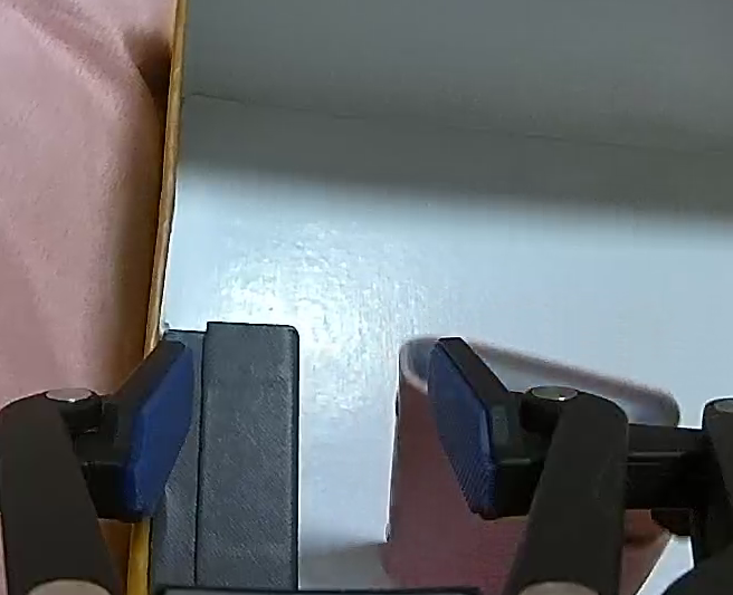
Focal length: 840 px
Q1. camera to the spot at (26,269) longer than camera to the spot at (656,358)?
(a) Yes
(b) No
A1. b

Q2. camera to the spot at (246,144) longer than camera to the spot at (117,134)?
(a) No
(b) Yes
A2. b

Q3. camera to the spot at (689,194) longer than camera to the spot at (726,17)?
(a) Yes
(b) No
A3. a

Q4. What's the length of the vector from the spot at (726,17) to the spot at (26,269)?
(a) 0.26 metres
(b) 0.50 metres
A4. a

